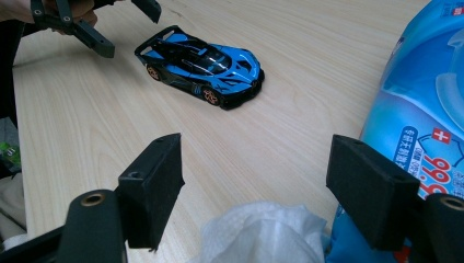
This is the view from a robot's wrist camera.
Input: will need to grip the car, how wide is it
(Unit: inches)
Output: 2.4 in
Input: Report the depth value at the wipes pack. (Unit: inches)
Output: 4.6 in
